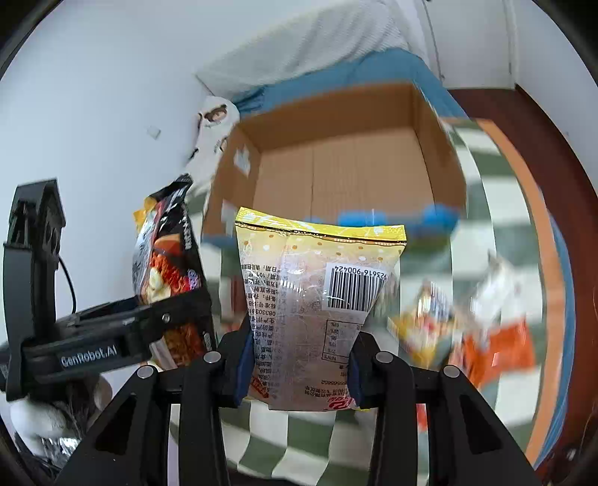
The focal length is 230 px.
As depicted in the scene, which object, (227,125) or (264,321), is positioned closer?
(264,321)

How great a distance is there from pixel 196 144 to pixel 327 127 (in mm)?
1351

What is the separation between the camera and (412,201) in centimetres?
32.9

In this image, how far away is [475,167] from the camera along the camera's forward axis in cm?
29.5

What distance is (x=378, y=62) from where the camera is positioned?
1.082m

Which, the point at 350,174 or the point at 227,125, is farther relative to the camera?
the point at 227,125

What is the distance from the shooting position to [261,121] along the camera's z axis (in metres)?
0.419

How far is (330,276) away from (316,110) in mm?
407

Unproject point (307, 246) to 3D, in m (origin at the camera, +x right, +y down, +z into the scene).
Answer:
(0.003, -0.002, 0.088)

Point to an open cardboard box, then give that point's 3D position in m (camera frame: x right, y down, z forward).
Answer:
[355, 168], at (0.101, -0.148, 0.389)

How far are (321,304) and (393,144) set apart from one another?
15.77 inches

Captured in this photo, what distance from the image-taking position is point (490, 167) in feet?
0.925

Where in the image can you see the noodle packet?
(168, 261)

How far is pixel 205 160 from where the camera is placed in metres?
1.265

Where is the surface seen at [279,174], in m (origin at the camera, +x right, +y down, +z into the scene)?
(-0.040, -0.155, 0.451)

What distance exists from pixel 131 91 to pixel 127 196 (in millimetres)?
725

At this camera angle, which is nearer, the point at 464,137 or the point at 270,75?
the point at 464,137

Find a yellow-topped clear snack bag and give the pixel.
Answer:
[318,299]

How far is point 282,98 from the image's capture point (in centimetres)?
133.3

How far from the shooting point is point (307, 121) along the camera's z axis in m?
0.410
